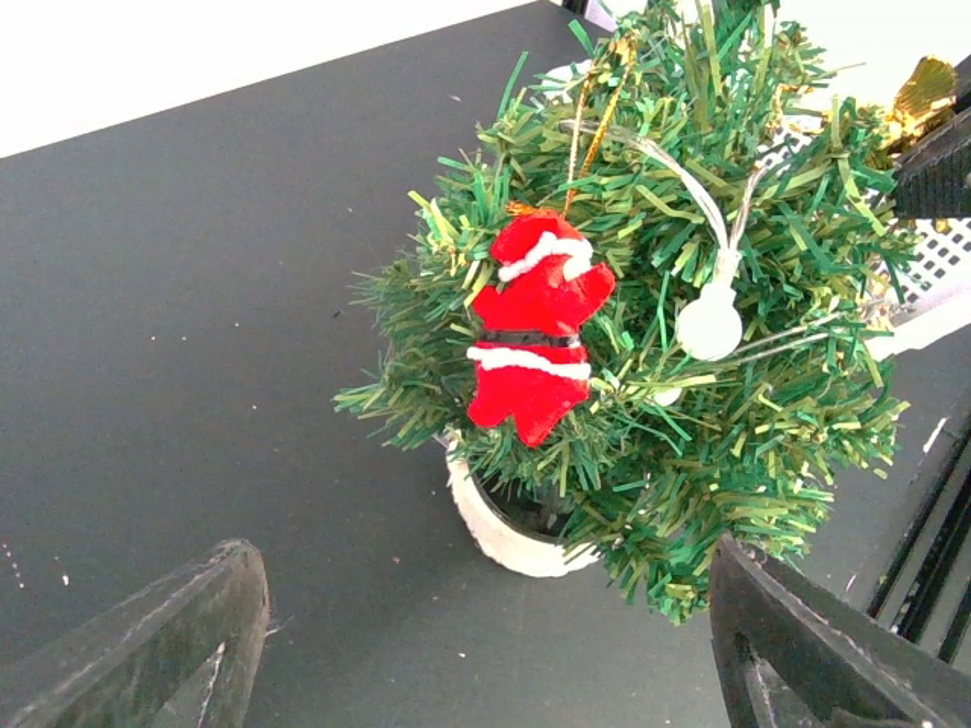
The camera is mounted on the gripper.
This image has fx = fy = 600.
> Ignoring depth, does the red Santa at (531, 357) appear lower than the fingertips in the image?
No
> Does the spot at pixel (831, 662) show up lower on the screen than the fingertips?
Yes
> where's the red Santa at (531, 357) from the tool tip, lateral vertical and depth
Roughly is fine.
Right: 9 mm, up: 11 mm and forward: 60 mm
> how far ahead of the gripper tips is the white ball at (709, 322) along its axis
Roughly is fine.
About 60 mm
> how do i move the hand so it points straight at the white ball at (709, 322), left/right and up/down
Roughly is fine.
Right: 51 mm and up: 20 mm
